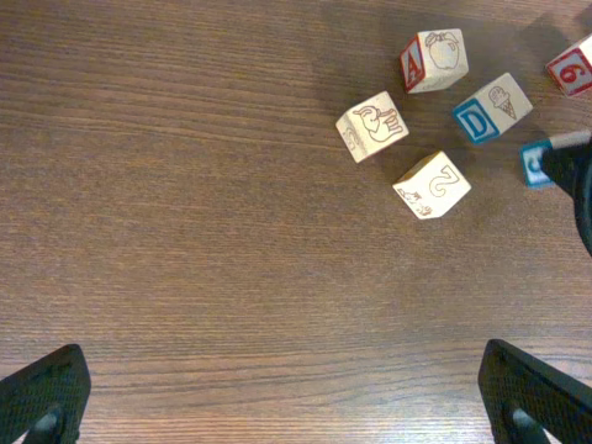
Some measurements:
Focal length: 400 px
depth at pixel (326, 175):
10.7 inches
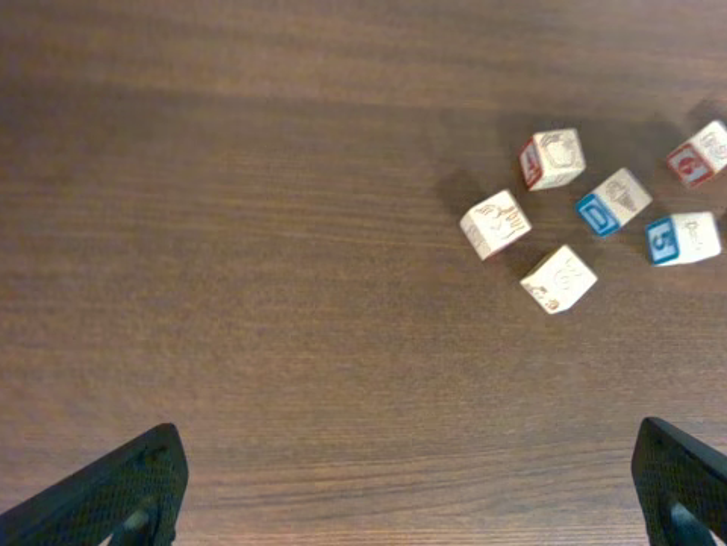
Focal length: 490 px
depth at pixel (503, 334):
12.6 inches
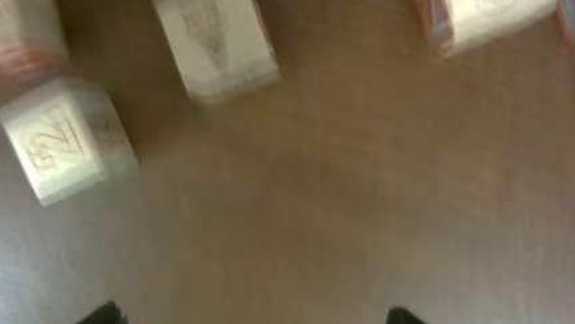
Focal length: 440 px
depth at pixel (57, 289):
7.3 inches
